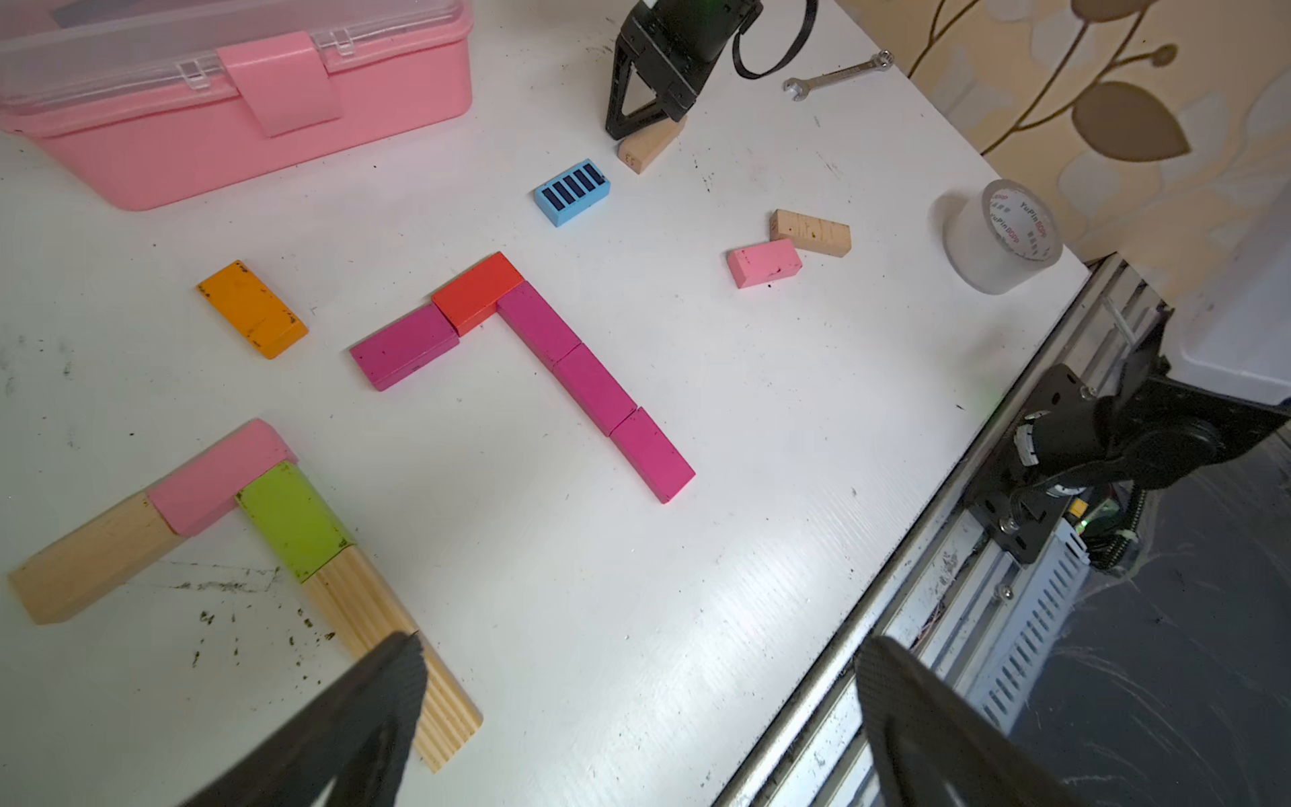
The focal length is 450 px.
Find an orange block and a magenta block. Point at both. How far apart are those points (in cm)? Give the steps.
Orange block: pixel (253, 309), depth ≈ 27.7 cm
Magenta block: pixel (401, 348), depth ≈ 29.2 cm
Offset across the image ≈ 8.6 cm
Depth offset = 29.2 − 27.7 = 1.5 cm
Straight-line distance = √(offset across the image² + depth offset²) = √(8.6² + 1.5²) = 8.7 cm
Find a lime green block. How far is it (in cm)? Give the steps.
Pixel: (280, 500)
Edges: (261, 476), (327, 562)
Size in the image = √((327 − 261)² + (562 − 476)²) = 108 px
True size ≈ 5.9 cm
Distance = focal length × true size ÷ size in the image = 450 × 5.9 ÷ 108 = 24.6 cm
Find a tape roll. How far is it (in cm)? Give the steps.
Pixel: (1015, 216)
Edges: (958, 272), (1045, 205)
Size in the image = √((1045 − 958)² + (272 − 205)²) = 110 px
True size ≈ 10.6 cm
Distance = focal length × true size ÷ size in the image = 450 × 10.6 ÷ 110 = 43.4 cm
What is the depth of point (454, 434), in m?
0.295
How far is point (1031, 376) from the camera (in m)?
0.430
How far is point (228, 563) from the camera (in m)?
0.248
